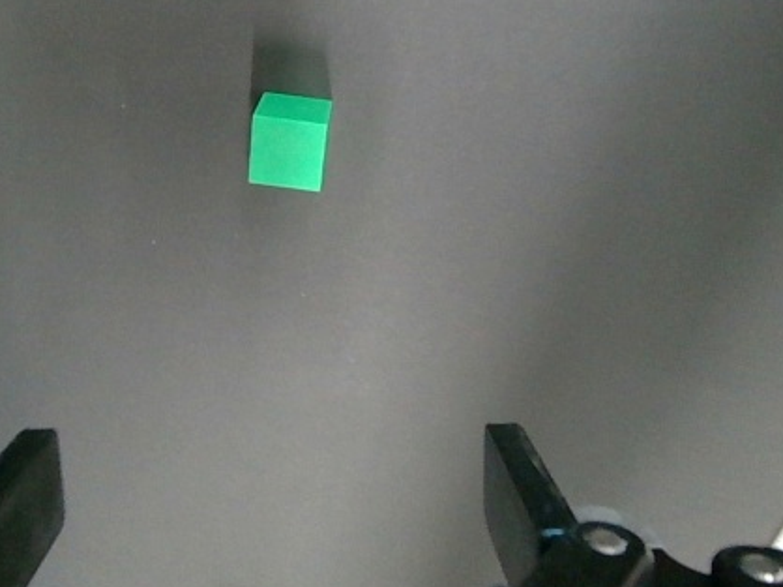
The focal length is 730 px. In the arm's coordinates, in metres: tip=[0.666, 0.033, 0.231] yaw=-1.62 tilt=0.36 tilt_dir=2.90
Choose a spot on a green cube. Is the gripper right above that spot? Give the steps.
Green cube: pixel (287, 152)
Going straight down, the gripper lands at: (328, 144)
Error right in the image ≈ -0.019 m
Error up in the image ≈ -0.003 m
Image right, in the arm's axes = (cos(yaw), sin(yaw)) = (cos(-1.62), sin(-1.62)) = (-0.049, -0.999)
Image up, in the arm's axes = (-sin(yaw), cos(yaw)) = (0.999, -0.049)
Move = error right × image right + error up × image up = -0.019 × (-0.049, -0.999) + (-0.003) × (0.999, -0.049) = (-0.002, 0.019) m
Goal = tip + move = (0.666, 0.033) + (-0.002, 0.019) = (0.664, 0.052) m
Length of the move = √((-0.002)² + 0.019²) = 0.019 m
Lined up (within 0.02 m)? 0.019 < 0.02, so yes
